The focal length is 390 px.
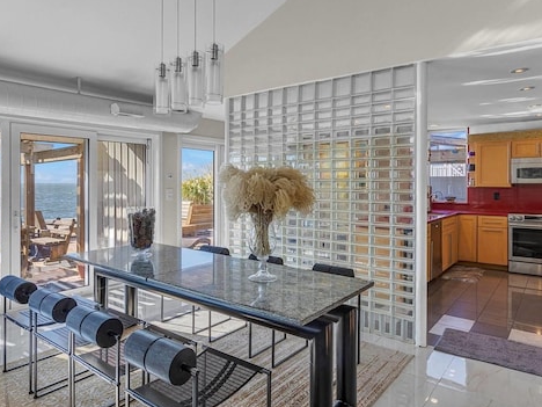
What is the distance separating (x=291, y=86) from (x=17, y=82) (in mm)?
2523

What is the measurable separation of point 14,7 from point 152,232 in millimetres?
2027

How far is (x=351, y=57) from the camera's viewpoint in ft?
11.6

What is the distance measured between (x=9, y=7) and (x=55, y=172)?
6.41ft

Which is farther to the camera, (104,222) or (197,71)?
(104,222)

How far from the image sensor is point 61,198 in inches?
179

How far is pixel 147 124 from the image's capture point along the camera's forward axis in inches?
176

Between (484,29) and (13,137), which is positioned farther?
(13,137)

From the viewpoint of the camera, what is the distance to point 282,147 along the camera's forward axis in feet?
13.6

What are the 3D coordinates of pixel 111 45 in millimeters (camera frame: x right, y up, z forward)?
(-1523, 1508, 3716)

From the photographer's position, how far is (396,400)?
2572 millimetres

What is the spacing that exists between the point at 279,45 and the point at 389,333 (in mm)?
2945

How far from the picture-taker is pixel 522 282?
545cm

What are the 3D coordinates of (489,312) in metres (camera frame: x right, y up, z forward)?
(2.30, -1.14, 4.21)

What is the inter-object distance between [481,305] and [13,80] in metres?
5.34

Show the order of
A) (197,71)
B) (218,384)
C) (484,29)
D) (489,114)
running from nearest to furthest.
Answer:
(218,384)
(197,71)
(484,29)
(489,114)

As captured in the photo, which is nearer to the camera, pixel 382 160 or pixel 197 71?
pixel 197 71

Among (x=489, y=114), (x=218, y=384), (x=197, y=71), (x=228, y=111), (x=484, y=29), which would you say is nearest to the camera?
(x=218, y=384)

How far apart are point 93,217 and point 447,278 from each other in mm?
4825

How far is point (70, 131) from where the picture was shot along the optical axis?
4.51m

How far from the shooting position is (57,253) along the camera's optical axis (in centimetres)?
457

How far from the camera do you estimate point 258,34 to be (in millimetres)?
4114

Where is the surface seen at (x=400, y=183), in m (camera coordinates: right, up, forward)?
(1.11, 0.17, 3.40)
